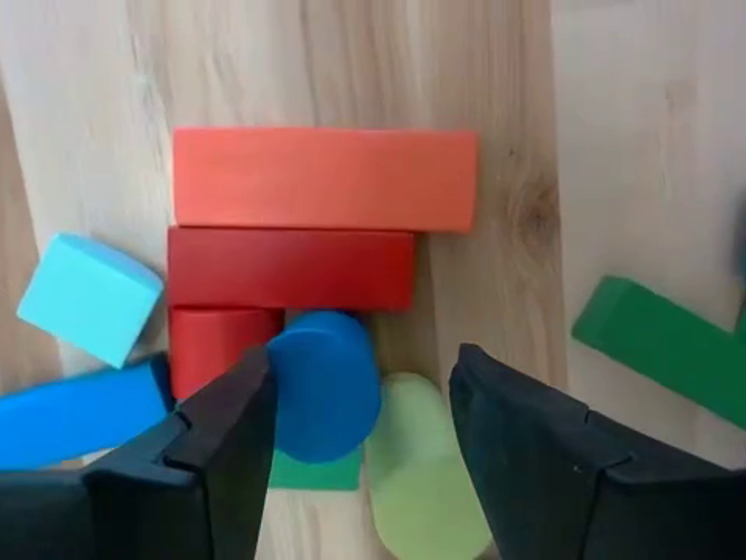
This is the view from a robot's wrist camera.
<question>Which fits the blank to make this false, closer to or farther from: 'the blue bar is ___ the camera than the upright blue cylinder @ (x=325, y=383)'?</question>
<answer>closer to</answer>
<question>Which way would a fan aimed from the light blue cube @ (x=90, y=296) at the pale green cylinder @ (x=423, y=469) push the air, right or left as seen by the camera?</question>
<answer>right</answer>
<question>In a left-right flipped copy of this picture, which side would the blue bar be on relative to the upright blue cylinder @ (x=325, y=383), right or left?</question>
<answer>right</answer>
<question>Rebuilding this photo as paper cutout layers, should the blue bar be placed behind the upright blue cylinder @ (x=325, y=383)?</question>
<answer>yes</answer>
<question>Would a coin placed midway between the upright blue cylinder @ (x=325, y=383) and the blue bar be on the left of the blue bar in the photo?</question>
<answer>no</answer>
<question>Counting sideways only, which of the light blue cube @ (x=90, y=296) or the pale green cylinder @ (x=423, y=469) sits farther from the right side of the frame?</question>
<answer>the light blue cube</answer>
